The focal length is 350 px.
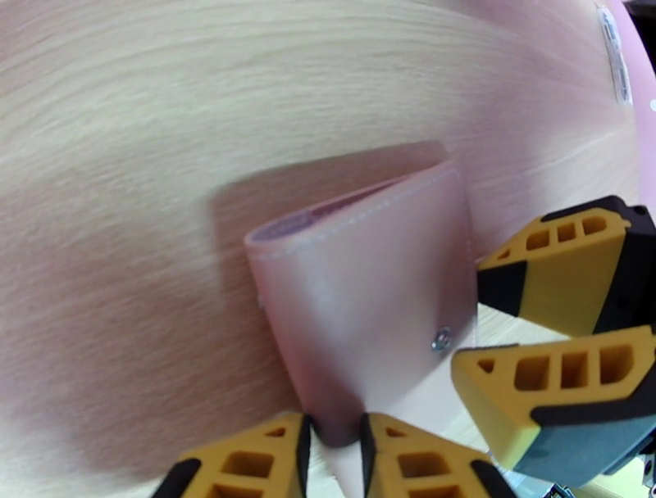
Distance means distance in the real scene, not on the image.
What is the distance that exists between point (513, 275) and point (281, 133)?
0.299ft

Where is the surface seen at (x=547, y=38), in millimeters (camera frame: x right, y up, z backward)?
(133, 133, -142)

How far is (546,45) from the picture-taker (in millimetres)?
142

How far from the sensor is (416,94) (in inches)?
3.90

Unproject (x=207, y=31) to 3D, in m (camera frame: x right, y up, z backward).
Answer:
(-0.030, 0.054, -0.065)

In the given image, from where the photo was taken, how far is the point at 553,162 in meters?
0.157

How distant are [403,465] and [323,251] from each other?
55 mm

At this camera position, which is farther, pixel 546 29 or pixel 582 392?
pixel 546 29

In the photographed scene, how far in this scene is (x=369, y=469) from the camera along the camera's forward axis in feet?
0.240

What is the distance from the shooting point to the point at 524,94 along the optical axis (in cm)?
13.2

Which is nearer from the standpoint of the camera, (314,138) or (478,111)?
(314,138)

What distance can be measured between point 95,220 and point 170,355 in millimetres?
38

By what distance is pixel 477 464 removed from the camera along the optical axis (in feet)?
0.195

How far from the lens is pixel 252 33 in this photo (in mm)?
70

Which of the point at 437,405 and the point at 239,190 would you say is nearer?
the point at 239,190

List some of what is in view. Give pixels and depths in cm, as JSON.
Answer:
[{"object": "table", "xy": [123, 123], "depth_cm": 6.1}]

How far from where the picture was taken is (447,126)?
0.109m

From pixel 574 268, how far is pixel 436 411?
0.074m
